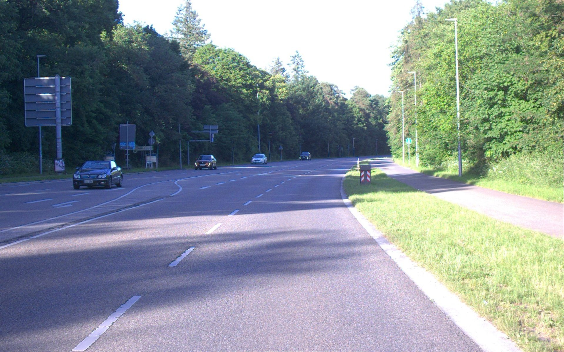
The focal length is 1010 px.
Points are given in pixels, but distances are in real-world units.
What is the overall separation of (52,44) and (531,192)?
50.0m

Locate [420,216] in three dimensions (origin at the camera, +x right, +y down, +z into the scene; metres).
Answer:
(3.45, 1.08, 24.78)

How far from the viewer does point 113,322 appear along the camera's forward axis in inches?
374

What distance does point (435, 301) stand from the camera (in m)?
11.2

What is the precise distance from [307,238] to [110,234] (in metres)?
3.83

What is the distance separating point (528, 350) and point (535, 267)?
631 centimetres

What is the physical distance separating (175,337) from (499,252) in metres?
8.54

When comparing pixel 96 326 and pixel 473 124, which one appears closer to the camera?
pixel 96 326

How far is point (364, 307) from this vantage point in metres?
10.5

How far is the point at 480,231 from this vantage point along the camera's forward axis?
68.1ft

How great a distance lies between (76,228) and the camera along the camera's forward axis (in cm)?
2115

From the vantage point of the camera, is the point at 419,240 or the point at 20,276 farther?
the point at 419,240

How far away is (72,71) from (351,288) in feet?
213

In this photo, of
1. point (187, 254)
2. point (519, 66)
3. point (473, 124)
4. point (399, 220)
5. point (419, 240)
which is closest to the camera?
point (187, 254)

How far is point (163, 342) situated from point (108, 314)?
1598 mm

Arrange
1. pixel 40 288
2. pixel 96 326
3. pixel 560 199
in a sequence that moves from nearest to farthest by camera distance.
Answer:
pixel 96 326
pixel 40 288
pixel 560 199

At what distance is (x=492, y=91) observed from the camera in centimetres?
4670

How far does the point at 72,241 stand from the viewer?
59.7ft

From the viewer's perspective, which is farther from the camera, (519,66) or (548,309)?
(519,66)

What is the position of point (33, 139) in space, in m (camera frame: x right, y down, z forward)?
(-17.95, -2.41, 73.22)

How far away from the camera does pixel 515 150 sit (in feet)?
153

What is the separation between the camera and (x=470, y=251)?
636 inches

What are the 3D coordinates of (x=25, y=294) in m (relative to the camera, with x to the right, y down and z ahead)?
(-2.87, 1.37, 11.32)
